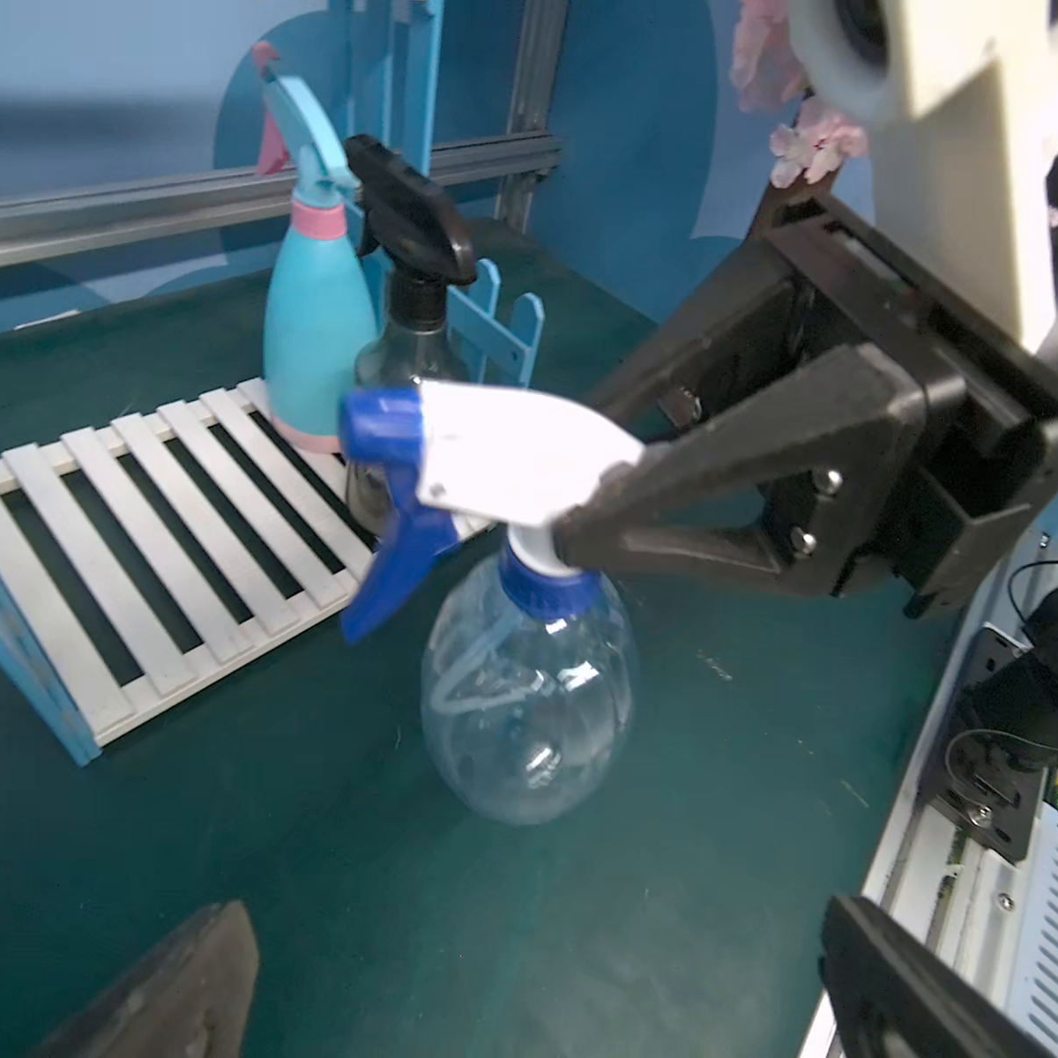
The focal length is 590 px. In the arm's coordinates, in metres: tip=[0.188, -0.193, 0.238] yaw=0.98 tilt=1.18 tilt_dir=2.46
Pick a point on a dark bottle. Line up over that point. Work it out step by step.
Dark bottle: at (412, 339)
Where the gripper would land: (423, 1035)
Gap right in the image ≈ -0.053 m
Gap up in the image ≈ 0.274 m
Image right, in the arm's axes = (cos(yaw), sin(yaw)) = (cos(0.98), sin(0.98)) = (0.557, 0.830)
Image up, in the arm's axes = (-sin(yaw), cos(yaw)) = (-0.830, 0.557)
Move = gap right * image right + gap up * image up = -0.053 * (0.557, 0.830) + 0.274 * (-0.830, 0.557) = (-0.257, 0.109) m
Target = tip + move = (0.188, -0.193) + (-0.257, 0.109) = (-0.069, -0.084) m
Length of the move = sqrt((-0.257)^2 + 0.109^2) = 0.279 m
Lined up before moving (within 0.02 m)? 0.279 >= 0.02, so no
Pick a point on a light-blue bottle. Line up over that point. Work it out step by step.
Light-blue bottle: at (316, 356)
Where the gripper would land: (423, 1035)
Gap right in the image ≈ -0.118 m
Gap up in the image ≈ 0.324 m
Image right, in the arm's axes = (cos(yaw), sin(yaw)) = (cos(0.98), sin(0.98)) = (0.557, 0.830)
Image up, in the arm's axes = (-sin(yaw), cos(yaw)) = (-0.830, 0.557)
Move = gap right * image right + gap up * image up = -0.118 * (0.557, 0.830) + 0.324 * (-0.830, 0.557) = (-0.335, 0.083) m
Target = tip + move = (0.188, -0.193) + (-0.335, 0.083) = (-0.147, -0.110) m
Length of the move = sqrt((-0.335)^2 + 0.083^2) = 0.345 m
Lined up before moving (within 0.02 m)? 0.345 >= 0.02, so no
